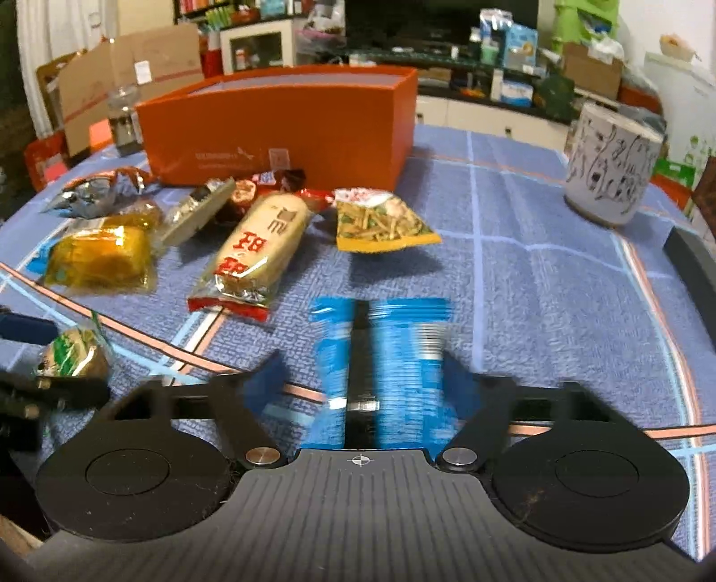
**Is the gap between the camera and the patterned mug located at (611, 166) smaller than 40 cm?
1) Yes
2) No**
1) Yes

**What's the 3D distance the blue snack packet located at (381, 354) to the point at (581, 255)?
1) 38.0 cm
2) 21.0 cm
3) 68.9 cm**
2) 21.0 cm

**please estimate depth for the green-and-yellow stick-snack bag located at (381, 222)
1) 10.6 cm
2) 21.0 cm
3) 2.7 cm
4) 5.4 cm**
2) 21.0 cm

**Distance between the patterned mug located at (611, 166) and the green-and-yellow stick-snack bag located at (381, 222) please
1) 95.2 cm
2) 22.3 cm
3) 46.0 cm
4) 10.8 cm**
2) 22.3 cm

**I want to know how far the point at (634, 277) is from the point at (445, 279).
1) 17.6 cm
2) 11.0 cm**
1) 17.6 cm

**Please estimate how far the point at (345, 133) lies from the point at (613, 317).
1) 14.5 cm
2) 24.0 cm**
2) 24.0 cm

